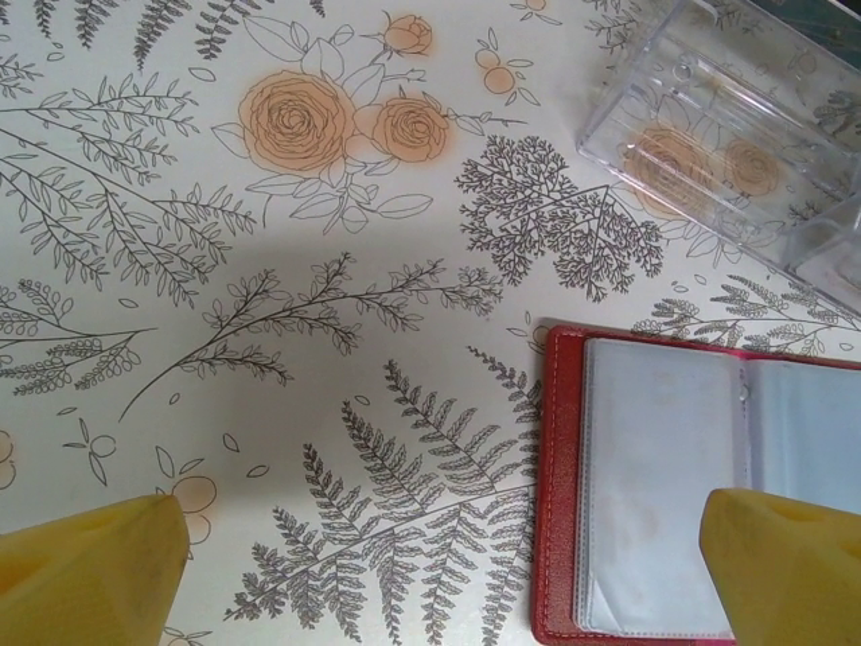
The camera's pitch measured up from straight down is 15°.
